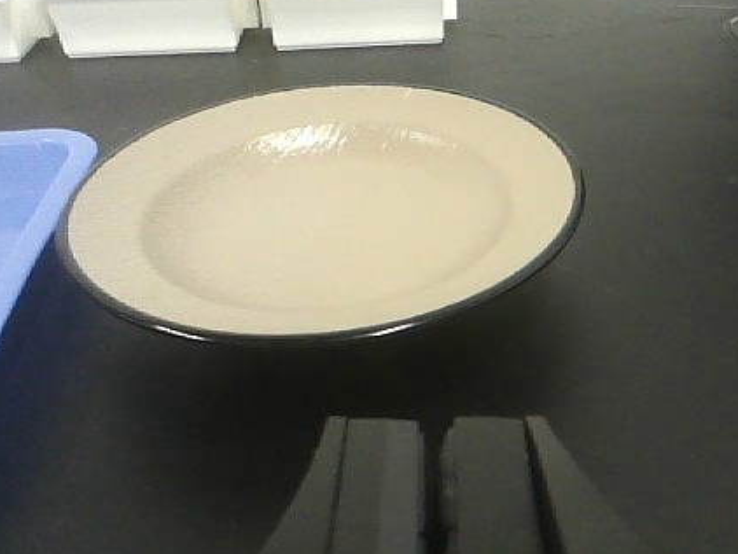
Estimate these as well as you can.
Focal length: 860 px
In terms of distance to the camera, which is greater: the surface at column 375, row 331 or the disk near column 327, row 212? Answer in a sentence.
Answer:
Of the surface at column 375, row 331 and the disk near column 327, row 212, the more remote from the camera is the disk near column 327, row 212.
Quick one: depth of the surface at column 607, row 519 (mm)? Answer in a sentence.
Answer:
The surface at column 607, row 519 is at a depth of 91 millimetres.
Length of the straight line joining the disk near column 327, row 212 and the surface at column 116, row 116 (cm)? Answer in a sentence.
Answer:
A string stretched from the disk near column 327, row 212 to the surface at column 116, row 116 would measure 23 centimetres.
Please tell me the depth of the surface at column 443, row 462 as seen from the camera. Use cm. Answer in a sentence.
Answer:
From where the picture was taken, the surface at column 443, row 462 is about 11 centimetres away.
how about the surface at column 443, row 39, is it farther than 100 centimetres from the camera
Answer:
No.
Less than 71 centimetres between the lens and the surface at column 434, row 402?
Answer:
Yes.
